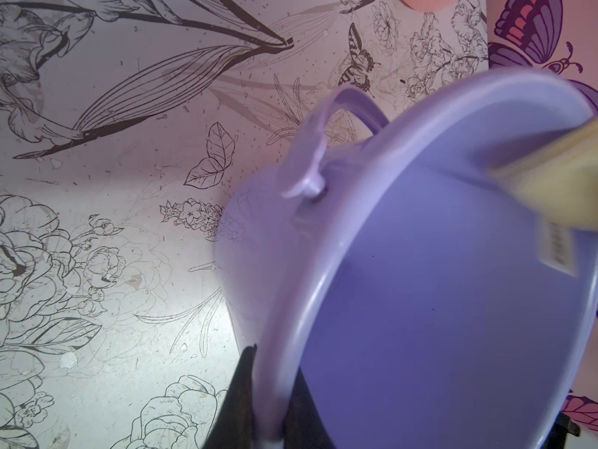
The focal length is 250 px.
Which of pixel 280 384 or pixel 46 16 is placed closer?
pixel 280 384

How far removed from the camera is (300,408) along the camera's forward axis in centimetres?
6.9

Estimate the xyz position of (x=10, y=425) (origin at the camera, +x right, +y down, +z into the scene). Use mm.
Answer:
(-212, 139, 162)

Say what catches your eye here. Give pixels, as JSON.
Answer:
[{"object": "bucket", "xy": [447, 290]}, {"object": "cloth", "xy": [583, 174]}]

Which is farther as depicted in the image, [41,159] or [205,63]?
[205,63]

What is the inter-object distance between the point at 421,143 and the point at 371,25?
0.37 meters

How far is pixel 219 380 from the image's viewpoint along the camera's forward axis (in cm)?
25.2

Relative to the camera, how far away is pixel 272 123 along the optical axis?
272mm

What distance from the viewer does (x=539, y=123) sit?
94mm

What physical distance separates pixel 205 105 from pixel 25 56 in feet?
0.43

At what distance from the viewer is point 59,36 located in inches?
6.58

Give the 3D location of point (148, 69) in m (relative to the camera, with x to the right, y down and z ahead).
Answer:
(-0.131, -0.126, 0.202)

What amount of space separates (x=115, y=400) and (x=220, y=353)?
0.09 metres

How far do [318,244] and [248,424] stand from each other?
4.8 centimetres

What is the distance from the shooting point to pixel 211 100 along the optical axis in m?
0.23

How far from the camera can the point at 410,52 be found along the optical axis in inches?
15.72

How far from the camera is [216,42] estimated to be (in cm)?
23.4

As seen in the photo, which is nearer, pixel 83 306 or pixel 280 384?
pixel 280 384
